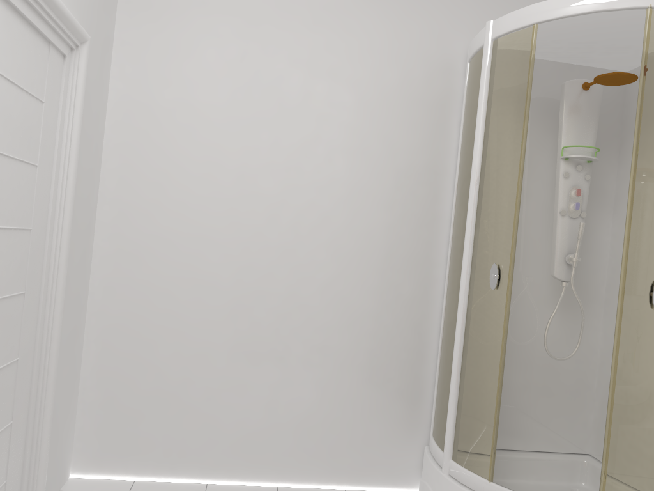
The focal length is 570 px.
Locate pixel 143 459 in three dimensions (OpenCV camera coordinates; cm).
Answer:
(-86, 101, 266)

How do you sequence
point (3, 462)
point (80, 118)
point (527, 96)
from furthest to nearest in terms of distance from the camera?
point (527, 96) > point (80, 118) > point (3, 462)

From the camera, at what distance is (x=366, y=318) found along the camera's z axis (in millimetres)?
2790

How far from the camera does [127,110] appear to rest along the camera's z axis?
2.63 m

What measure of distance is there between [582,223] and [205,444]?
2039 millimetres

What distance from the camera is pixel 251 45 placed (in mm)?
2702

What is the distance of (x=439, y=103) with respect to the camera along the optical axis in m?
2.83

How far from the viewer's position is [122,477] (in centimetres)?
265

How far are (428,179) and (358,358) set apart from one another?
95cm

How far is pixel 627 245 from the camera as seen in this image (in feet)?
6.65

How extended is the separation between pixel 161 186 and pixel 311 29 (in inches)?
41.0

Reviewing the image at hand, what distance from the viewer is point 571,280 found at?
2.64 meters

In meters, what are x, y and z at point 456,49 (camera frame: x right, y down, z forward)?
(0.65, -0.98, 2.83)

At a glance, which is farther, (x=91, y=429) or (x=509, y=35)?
(x=91, y=429)

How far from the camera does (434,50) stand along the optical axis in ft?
9.25

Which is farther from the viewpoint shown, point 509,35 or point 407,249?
point 407,249

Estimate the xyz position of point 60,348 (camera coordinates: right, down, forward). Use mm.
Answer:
(-1079, 417, 2292)

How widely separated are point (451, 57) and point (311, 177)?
927mm

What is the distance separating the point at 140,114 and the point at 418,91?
1345mm

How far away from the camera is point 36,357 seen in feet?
6.56

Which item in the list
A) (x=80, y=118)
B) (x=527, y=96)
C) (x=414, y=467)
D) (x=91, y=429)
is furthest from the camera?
(x=414, y=467)

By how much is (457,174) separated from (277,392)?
138 centimetres

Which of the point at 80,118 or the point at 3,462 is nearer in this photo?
the point at 3,462
